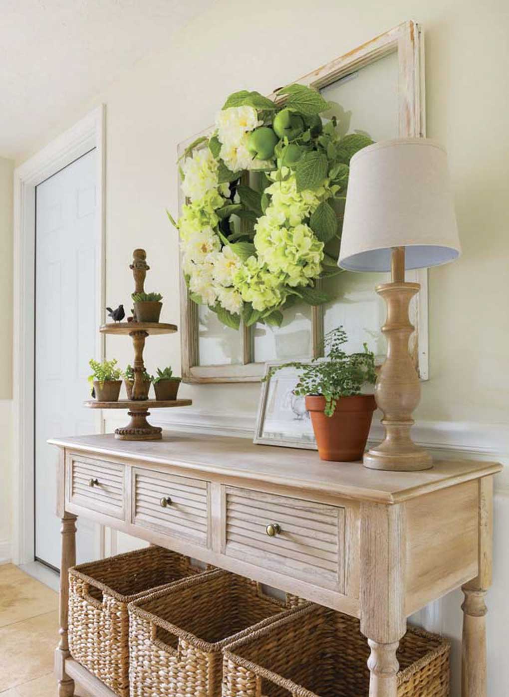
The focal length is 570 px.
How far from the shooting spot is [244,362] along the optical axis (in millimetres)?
1871

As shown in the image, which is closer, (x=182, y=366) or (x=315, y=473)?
(x=315, y=473)

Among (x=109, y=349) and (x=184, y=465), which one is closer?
(x=184, y=465)

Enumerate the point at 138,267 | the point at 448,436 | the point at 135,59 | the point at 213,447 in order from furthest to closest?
1. the point at 135,59
2. the point at 138,267
3. the point at 213,447
4. the point at 448,436

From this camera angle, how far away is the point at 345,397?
4.22 feet

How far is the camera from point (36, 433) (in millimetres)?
3498

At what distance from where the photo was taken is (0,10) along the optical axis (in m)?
2.13

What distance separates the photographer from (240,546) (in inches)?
50.4

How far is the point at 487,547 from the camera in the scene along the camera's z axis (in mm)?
1244

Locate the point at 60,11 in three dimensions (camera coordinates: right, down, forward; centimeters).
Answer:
(-73, -127, 214)

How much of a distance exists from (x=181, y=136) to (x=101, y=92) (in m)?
0.80

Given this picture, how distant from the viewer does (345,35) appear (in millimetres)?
1642

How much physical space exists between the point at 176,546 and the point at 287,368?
0.57 metres

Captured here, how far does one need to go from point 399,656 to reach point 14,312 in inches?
118

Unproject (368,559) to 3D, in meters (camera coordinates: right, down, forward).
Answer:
(0.20, 0.38, 1.02)

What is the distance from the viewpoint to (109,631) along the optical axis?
5.69 feet

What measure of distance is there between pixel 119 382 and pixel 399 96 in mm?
1214

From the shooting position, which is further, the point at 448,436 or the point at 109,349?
the point at 109,349

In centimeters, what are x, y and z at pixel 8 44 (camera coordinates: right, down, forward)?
(-102, -126, 235)

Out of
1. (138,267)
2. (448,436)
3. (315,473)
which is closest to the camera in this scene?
(315,473)

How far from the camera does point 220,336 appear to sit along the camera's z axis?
1.99 metres

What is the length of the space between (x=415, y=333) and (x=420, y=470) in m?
0.39

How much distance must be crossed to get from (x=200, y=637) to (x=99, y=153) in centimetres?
214
